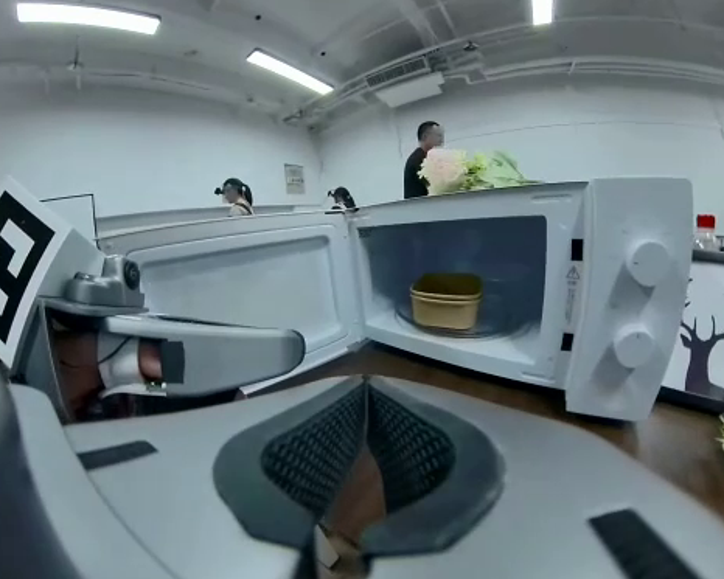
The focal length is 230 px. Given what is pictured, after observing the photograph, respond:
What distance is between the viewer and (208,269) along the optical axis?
26.9 centimetres

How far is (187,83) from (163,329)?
375.7 cm

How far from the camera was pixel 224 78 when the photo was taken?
86.03 inches

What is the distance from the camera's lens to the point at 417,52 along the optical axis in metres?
1.900

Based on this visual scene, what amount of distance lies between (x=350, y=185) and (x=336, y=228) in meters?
4.173

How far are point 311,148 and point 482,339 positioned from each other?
16.100 feet

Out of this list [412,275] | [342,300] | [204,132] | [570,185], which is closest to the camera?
[570,185]

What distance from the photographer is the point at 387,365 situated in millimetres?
369

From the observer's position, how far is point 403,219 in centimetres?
31.4

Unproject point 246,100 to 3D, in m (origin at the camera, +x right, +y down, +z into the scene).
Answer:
(-1.767, -2.760, 2.645)

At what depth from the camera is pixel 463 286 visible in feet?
1.421

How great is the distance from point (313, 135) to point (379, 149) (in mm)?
1580

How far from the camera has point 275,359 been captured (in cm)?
12.1

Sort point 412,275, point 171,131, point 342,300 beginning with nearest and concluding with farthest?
point 342,300 → point 412,275 → point 171,131

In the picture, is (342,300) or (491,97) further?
(491,97)

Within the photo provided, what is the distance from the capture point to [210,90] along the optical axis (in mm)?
2250

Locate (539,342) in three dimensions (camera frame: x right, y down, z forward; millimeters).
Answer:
(207, 67, 234)

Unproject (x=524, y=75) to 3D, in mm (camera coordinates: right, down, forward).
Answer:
(2024, -2632, 1832)

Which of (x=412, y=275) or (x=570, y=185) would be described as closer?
(x=570, y=185)

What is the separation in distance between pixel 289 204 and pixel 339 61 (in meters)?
2.478

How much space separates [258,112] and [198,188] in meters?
1.698

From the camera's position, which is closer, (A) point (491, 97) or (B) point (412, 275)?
(B) point (412, 275)

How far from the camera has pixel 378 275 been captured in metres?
0.471
